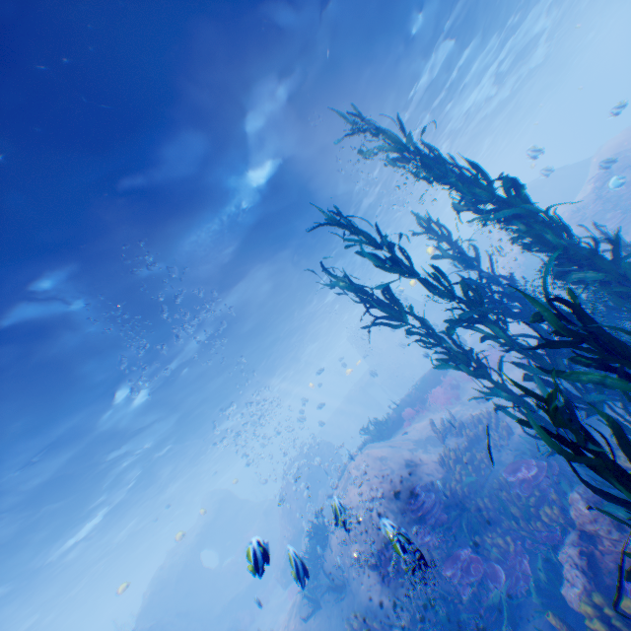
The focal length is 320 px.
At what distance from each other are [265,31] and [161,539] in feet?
213

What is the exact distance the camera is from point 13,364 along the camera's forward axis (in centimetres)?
830

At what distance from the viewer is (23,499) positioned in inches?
506

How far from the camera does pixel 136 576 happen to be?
57.3 m

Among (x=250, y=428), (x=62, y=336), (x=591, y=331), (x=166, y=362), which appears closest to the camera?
(x=591, y=331)

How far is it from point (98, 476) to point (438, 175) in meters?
21.0

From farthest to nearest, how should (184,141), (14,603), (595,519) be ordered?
(14,603)
(184,141)
(595,519)

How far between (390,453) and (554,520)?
6.08 metres

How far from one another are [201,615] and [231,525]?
1009 centimetres

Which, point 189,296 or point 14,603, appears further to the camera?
point 14,603

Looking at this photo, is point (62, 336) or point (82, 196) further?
point (62, 336)

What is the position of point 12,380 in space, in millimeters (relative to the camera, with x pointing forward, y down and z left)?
(8602, 1761, 8266)

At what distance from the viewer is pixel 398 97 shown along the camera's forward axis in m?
14.3

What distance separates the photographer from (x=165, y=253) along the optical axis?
32.1 feet

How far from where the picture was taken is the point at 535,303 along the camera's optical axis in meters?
2.89

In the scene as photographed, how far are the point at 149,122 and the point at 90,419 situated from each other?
11.6 metres

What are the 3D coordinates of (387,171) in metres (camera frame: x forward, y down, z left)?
(19.28, -8.83, -4.43)

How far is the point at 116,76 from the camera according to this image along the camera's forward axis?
588cm

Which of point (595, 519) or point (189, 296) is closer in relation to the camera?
point (595, 519)

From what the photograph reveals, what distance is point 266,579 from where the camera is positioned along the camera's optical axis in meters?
28.0

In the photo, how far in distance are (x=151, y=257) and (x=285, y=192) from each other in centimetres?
576

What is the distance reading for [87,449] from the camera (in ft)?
46.2

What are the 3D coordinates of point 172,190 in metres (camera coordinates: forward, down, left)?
(8.46, -3.34, 3.85)
